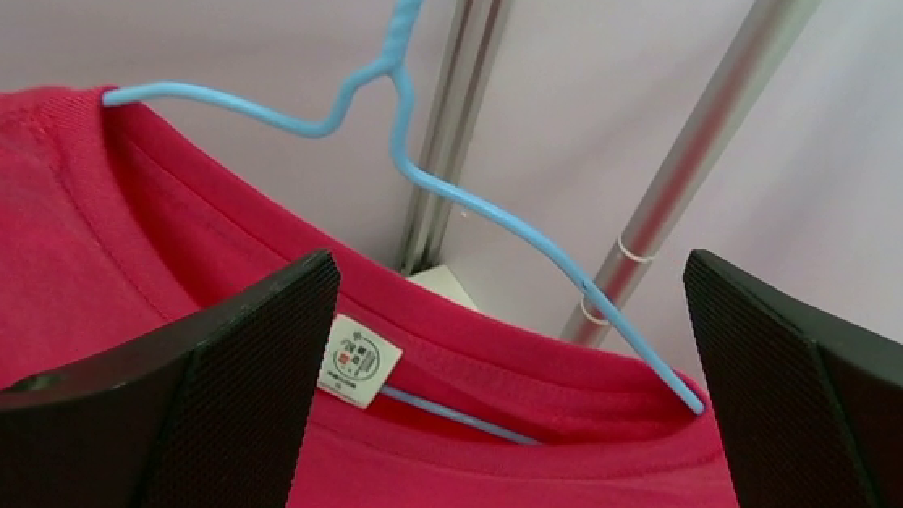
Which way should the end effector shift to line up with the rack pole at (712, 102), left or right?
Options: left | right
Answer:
right
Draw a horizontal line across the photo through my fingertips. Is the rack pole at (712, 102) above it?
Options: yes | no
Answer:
yes
